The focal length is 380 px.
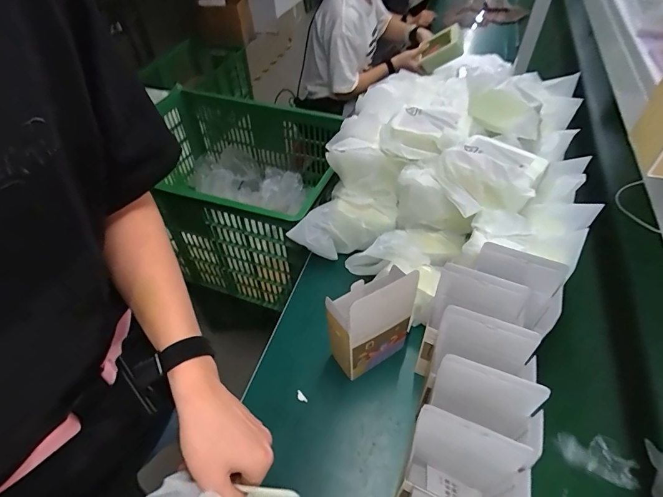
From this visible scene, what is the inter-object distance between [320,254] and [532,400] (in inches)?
18.72

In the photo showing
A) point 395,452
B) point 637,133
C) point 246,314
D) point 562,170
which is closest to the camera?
point 637,133

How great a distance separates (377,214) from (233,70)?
210.7cm

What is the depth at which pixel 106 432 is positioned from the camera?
415 mm

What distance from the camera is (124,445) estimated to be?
0.445m

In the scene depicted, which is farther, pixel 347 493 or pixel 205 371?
pixel 347 493

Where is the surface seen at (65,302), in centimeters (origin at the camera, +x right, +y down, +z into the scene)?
(-20.6, 4.2, 29.3)

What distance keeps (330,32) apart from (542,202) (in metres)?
0.939

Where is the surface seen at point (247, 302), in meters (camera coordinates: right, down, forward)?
(-0.259, 0.167, 1.170)

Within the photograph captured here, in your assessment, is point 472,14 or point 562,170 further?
point 472,14

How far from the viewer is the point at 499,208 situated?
2.041 feet

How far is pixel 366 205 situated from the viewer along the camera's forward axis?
31.65 inches

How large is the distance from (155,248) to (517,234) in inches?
19.87

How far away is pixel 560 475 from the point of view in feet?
1.848

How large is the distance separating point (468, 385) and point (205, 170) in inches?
46.34

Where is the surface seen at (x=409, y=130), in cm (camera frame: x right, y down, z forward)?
(14.8, -22.4, 71.8)

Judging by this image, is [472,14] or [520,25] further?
[472,14]

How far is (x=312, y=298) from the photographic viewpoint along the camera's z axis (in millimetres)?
777

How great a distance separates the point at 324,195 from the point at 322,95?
25.18 inches

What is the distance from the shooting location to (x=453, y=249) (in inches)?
29.29

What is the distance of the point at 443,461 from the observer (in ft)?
1.743

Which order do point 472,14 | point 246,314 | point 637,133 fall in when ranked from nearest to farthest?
point 637,133, point 246,314, point 472,14

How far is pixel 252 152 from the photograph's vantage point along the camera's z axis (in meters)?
1.315
